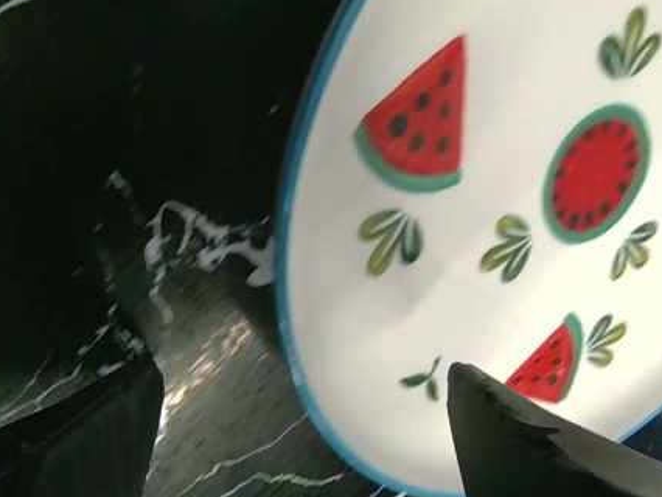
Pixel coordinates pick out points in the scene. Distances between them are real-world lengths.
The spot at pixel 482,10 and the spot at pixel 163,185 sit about 8.1 cm from each other.
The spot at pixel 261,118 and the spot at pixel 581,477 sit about 9.6 cm from each other.
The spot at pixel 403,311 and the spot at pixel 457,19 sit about 7.4 cm from each other.
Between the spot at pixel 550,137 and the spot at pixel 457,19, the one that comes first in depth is the spot at pixel 457,19.
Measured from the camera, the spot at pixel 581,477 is 7.7 cm away.
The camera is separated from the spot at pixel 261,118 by 13.7 cm.
